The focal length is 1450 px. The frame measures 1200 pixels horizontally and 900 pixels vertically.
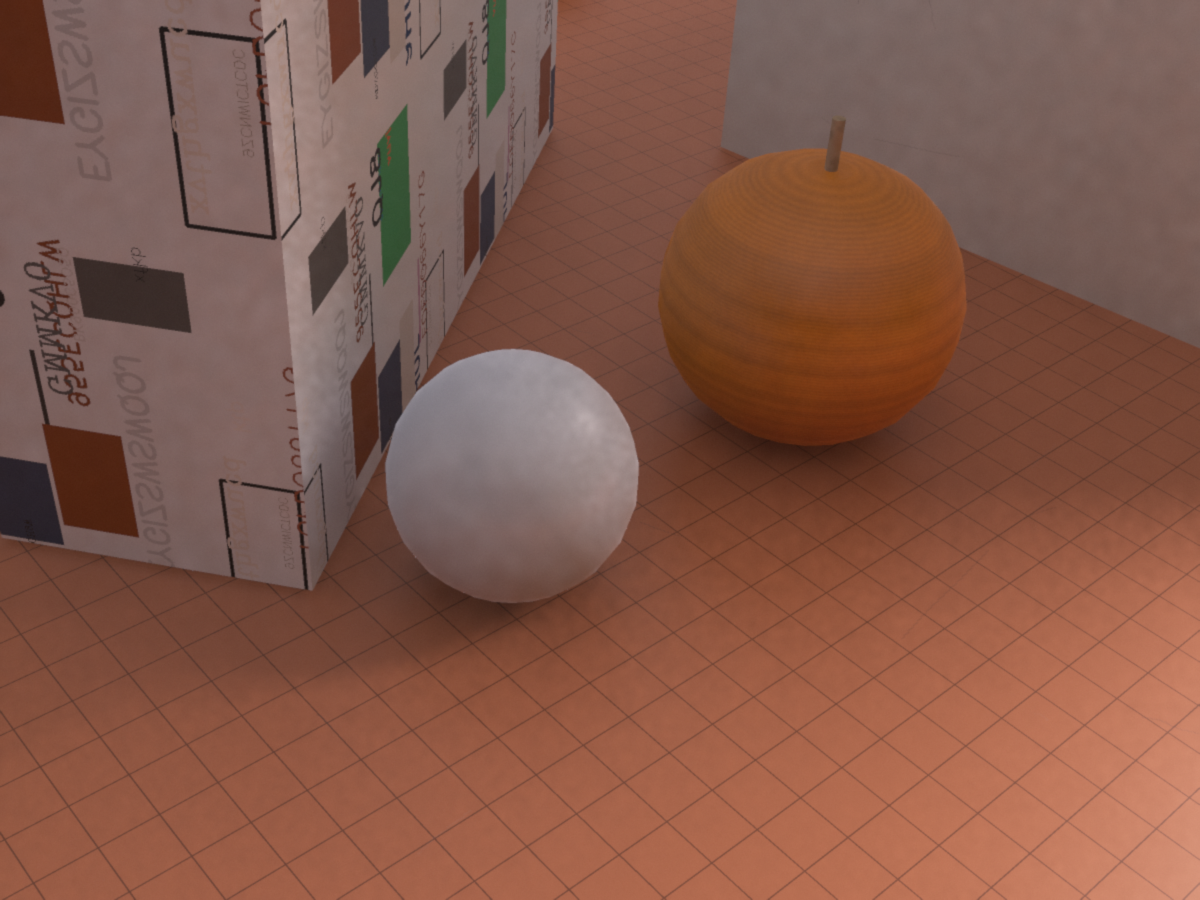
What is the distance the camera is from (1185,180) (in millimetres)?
318

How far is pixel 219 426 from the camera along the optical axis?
23.3 centimetres

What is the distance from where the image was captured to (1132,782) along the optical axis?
22.7 cm

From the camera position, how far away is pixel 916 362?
0.875ft

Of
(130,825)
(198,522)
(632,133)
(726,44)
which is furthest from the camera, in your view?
(726,44)

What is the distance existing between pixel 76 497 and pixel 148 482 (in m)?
0.015

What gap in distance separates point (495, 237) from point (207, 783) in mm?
174

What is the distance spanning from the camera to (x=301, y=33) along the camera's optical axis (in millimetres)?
205

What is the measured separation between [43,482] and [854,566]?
0.144m

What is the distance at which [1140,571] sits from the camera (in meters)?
0.268

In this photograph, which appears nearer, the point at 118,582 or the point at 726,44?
the point at 118,582

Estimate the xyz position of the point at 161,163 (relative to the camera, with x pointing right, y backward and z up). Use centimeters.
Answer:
(-6.2, -20.6, 4.1)

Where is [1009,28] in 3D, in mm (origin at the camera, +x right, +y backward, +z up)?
(94, -332, 97)

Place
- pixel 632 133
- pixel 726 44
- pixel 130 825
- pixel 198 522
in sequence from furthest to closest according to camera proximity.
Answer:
pixel 726 44, pixel 632 133, pixel 198 522, pixel 130 825

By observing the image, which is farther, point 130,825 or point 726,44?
point 726,44

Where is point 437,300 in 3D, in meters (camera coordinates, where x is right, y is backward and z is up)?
(-0.034, -0.307, 0.032)

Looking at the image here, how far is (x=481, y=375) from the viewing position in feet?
0.764

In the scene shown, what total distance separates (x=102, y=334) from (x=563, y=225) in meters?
0.158

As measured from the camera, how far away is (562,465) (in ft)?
0.744

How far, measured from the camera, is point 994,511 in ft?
0.919

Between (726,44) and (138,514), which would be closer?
(138,514)

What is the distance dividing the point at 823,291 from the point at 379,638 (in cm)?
9.8

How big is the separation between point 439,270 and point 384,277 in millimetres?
40
